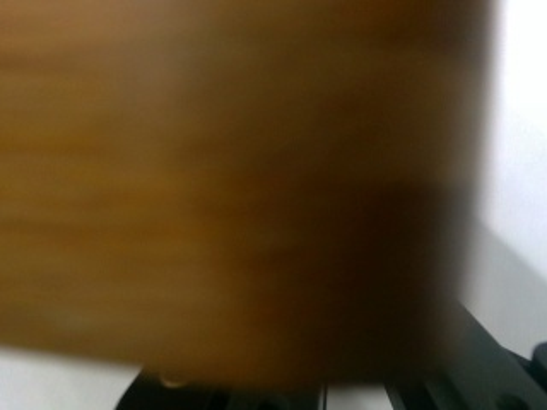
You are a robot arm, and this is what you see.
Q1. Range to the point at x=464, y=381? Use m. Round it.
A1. 0.05

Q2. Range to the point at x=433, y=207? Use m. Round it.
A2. 0.10

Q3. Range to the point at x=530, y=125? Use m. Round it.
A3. 0.13

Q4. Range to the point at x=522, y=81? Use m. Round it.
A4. 0.13

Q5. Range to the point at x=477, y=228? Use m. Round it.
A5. 0.10

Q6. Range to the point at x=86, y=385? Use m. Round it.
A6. 0.11

